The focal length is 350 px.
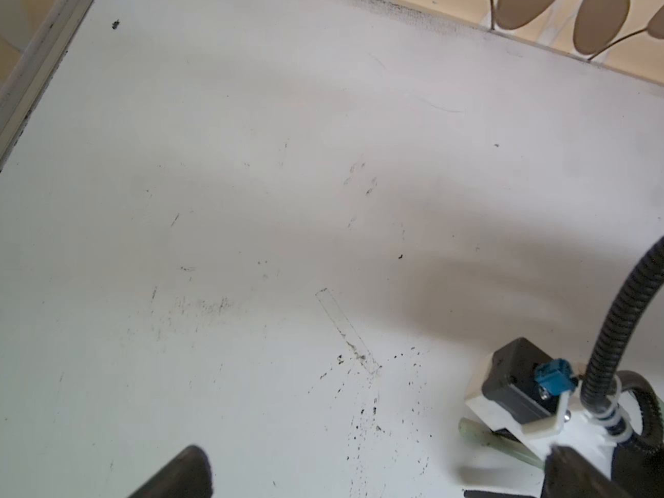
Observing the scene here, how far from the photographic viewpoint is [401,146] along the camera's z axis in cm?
38.5

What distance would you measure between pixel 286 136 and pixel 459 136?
0.198 metres

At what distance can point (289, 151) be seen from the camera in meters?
0.371

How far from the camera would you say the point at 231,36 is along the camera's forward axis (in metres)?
0.420

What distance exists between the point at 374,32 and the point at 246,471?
46.6 centimetres

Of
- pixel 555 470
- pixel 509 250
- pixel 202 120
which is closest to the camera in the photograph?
pixel 555 470

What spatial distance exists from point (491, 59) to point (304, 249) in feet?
1.168

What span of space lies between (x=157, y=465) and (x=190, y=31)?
1.320 ft

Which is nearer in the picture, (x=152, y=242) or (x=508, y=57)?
(x=152, y=242)

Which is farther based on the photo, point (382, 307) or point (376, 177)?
point (376, 177)

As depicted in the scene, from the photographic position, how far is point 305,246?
0.334 meters

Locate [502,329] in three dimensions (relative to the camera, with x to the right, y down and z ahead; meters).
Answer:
(0.168, 0.074, 0.315)

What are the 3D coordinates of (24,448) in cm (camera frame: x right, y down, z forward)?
(-21.1, 13.2, 26.7)

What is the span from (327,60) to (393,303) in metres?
0.281

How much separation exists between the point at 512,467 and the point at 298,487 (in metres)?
0.183

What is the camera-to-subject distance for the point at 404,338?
0.308m

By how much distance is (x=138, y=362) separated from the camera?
0.953ft

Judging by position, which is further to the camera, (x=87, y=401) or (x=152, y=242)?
(x=152, y=242)

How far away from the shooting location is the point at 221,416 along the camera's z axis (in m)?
0.278

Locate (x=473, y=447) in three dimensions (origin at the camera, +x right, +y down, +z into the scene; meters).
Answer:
(0.123, 0.161, 0.276)

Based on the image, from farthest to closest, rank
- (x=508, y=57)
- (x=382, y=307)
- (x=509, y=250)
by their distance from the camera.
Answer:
1. (x=508, y=57)
2. (x=509, y=250)
3. (x=382, y=307)

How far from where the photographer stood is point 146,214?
0.336 metres

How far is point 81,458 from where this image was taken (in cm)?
26.5
